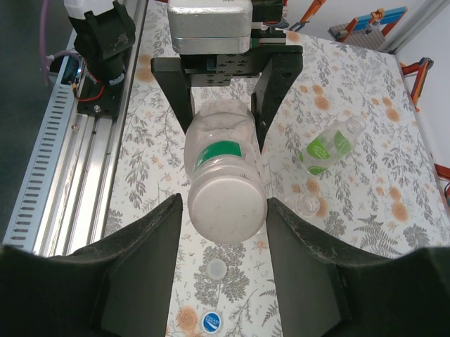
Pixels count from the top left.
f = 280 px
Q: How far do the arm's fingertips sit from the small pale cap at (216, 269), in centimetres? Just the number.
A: 32.5
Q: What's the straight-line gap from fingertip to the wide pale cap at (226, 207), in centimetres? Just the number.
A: 1.3
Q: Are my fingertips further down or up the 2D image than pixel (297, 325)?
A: up
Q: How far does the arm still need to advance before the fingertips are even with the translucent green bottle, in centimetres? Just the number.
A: 25.2
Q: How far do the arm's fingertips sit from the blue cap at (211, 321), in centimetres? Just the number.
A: 33.3
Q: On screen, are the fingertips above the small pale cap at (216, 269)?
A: yes
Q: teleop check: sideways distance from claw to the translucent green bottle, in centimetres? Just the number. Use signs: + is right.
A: +17.2
